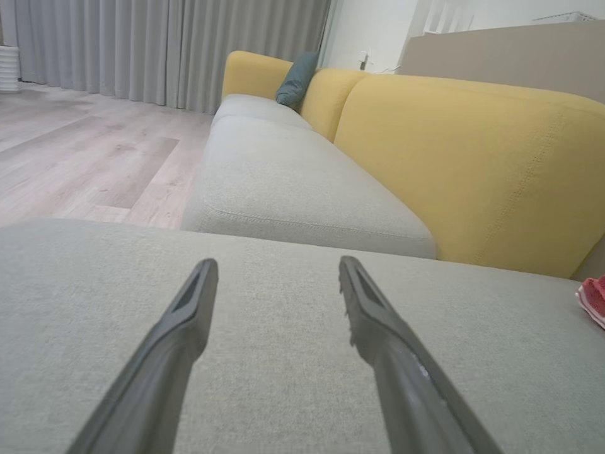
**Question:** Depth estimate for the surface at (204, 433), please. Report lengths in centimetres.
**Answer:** 18.2 cm

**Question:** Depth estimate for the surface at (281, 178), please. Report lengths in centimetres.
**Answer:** 72.5 cm

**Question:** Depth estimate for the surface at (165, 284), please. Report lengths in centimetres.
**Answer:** 29.5 cm

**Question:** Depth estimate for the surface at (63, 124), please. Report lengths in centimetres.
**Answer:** 195.3 cm

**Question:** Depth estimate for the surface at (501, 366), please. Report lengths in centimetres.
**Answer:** 29.8 cm

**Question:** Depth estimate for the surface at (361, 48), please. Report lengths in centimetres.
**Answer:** 231.6 cm

